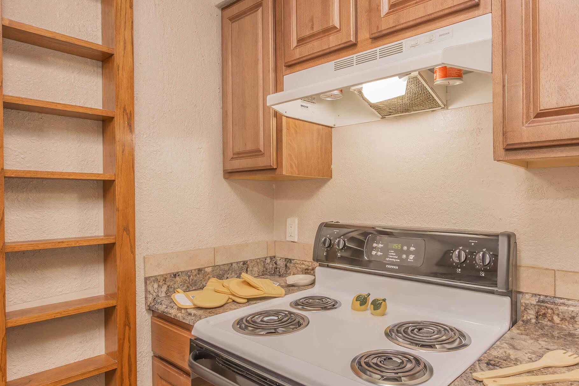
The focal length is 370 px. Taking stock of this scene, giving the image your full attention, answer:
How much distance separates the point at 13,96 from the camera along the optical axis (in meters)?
1.29

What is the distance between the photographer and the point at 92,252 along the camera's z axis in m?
1.52

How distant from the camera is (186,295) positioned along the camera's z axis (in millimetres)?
1576

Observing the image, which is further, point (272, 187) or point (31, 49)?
point (272, 187)

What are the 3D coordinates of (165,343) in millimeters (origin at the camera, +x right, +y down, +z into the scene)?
(-482, 591, 1470)

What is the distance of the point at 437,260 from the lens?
1.25 meters

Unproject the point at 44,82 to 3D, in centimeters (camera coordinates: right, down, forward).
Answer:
(-88, -40, 142)

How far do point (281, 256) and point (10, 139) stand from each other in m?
1.25

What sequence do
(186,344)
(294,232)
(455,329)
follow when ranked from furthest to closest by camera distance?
(294,232) > (186,344) > (455,329)

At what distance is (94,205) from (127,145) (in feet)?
0.90

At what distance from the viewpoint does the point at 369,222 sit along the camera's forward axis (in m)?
1.64

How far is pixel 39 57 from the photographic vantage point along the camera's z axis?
1418 mm

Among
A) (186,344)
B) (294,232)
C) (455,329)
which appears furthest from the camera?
(294,232)

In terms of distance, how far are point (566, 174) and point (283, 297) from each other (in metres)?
1.09

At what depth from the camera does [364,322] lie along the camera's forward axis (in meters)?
1.21

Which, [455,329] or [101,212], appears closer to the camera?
[455,329]

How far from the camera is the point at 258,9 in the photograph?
1.66m

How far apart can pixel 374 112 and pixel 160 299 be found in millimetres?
1203

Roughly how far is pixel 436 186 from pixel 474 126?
26cm

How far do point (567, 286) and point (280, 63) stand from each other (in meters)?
1.31

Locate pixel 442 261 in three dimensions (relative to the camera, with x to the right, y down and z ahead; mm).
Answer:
(523, 234, 1236)

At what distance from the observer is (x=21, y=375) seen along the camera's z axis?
1.34 meters

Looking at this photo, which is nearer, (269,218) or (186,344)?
(186,344)
